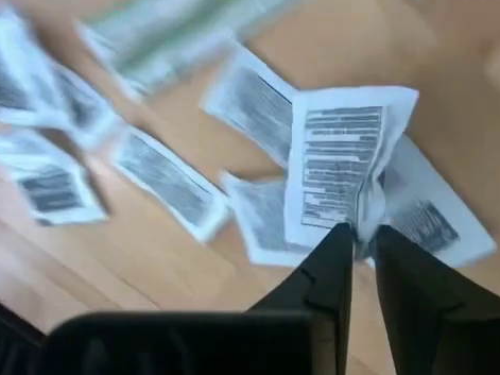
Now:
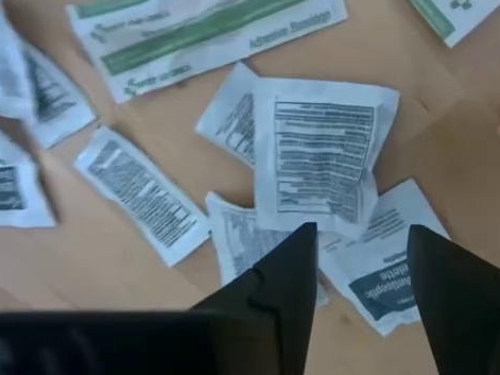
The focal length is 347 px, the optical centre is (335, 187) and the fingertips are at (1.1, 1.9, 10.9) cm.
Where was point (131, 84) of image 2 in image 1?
[141, 84]
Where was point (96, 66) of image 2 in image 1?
[109, 71]
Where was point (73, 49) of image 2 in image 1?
[88, 57]
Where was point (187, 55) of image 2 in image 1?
[182, 51]
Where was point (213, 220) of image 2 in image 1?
[232, 199]
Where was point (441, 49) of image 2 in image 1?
[412, 0]
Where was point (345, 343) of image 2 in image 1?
[367, 303]
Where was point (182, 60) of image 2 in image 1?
[178, 55]
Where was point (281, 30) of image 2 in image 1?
[259, 14]
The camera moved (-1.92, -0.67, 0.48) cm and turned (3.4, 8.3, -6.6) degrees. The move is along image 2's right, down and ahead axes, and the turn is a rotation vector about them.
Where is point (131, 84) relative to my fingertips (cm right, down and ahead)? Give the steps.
Same point in image 1: (141, 84)
Lens distortion: small
With the camera's turn undone = (141, 84) rotated by (-3.4, -8.3, 6.6) degrees = (87, 71)
Parallax in x = 87 − 131 = -44 px
Pixels from centre = 87 − 335 = -248 px
Depth = (focal length × move right − pixels from centre × move ahead) ÷ parallax = (347 × (-1.92) − (-248) × 0.48) ÷ (-44) = (-666.24 − (-119.04)) ÷ (-44) = -547.2 ÷ (-44) = 12.4 cm
Right of the camera = (x − centre x) × depth ÷ focal length = (131 − 335) × 12.4 ÷ 347 = -7.3 cm
Down from the camera = (y − centre y) × depth ÷ focal length = (84 − 187) × 12.4 ÷ 347 = -3.7 cm
Offset = (right, down, depth) − fingertips = (-7.3, -3.7, 12.4) − (1.1, 1.9, 10.9) = (-8.4, -5.6, 1.5) cm
Between the fingers? no
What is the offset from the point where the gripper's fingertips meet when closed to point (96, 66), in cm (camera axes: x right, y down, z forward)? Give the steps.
Same point in image 1: (109, 71)
Lens distortion: small
With the camera's turn undone = (109, 71) rotated by (-3.4, -8.3, 6.6) degrees = (51, 52)
Parallax in x = 51 − 96 = -45 px
Pixels from centre = 51 − 335 = -284 px
Depth = (focal length × move right − pixels from centre × move ahead) ÷ parallax = (347 × (-1.92) − (-284) × 0.48) ÷ (-45) = (-666.24 − (-136.32)) ÷ (-45) = -529.92 ÷ (-45) = 11.8 cm
Right of the camera ≈ -8.3 cm
Down from the camera ≈ -4.2 cm
Offset = (right, down, depth) − fingertips = (-8.3, -4.2, 11.8) − (1.1, 1.9, 10.9) = (-9.4, -6.1, 0.9) cm
Between the fingers? no
